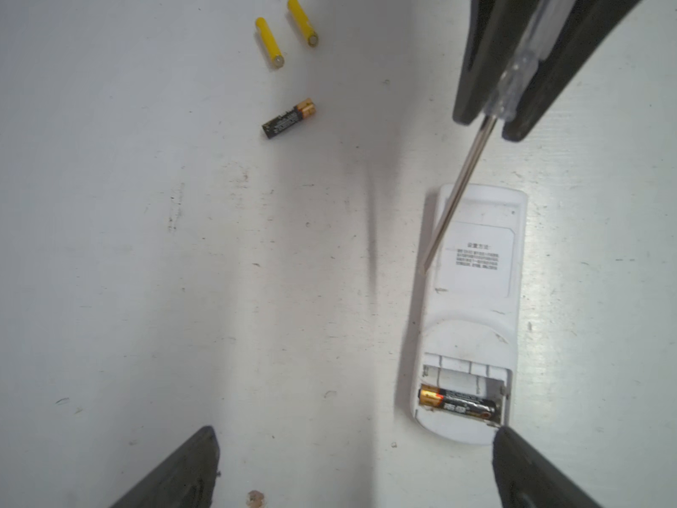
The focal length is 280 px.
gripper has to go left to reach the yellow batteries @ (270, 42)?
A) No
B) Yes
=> B)
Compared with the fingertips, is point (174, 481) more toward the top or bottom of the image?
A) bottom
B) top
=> A)
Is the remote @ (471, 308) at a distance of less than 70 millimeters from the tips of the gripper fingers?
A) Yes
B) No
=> B)
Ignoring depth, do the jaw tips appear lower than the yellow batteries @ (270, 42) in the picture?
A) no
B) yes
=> B)
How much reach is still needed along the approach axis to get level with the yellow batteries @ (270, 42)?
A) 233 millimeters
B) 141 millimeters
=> A)
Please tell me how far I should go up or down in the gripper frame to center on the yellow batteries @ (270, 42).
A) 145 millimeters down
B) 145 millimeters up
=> B)
